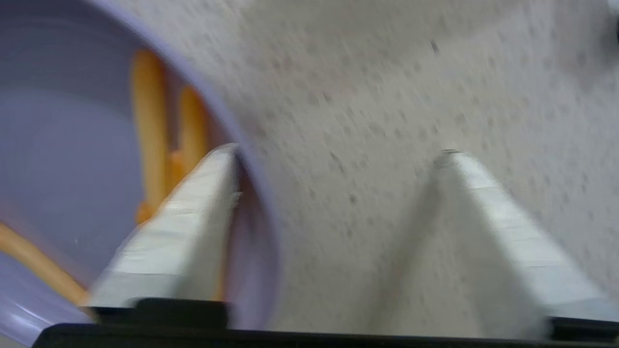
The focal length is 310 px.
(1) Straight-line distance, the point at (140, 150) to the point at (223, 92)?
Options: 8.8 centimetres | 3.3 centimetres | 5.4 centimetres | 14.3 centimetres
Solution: 5.4 centimetres
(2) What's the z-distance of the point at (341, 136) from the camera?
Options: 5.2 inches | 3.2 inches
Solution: 5.2 inches
